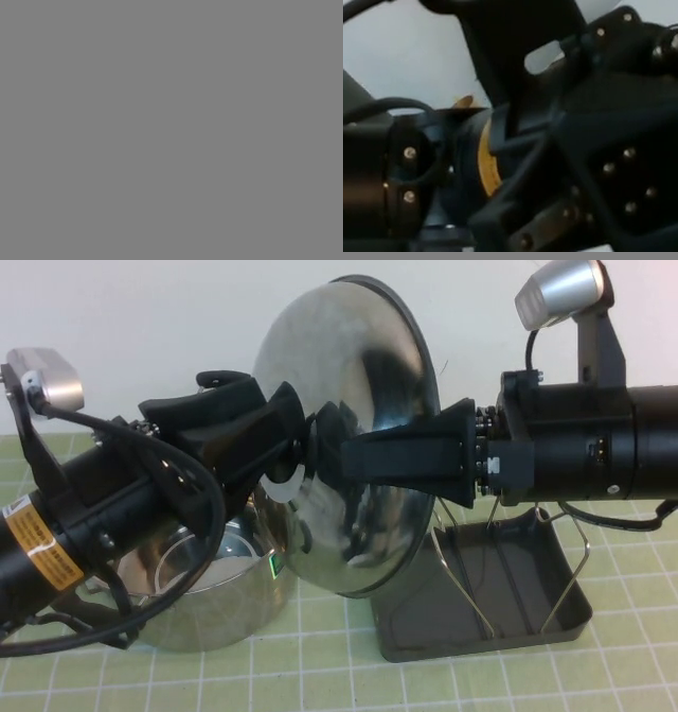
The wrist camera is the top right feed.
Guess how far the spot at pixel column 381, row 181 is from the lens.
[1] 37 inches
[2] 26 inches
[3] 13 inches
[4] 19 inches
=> 3
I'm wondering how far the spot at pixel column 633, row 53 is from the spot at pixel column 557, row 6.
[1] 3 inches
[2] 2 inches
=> 2
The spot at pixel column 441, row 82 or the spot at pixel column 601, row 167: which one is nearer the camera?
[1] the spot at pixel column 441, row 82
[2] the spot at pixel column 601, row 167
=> 2
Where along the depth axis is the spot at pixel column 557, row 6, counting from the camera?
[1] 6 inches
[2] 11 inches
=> 2
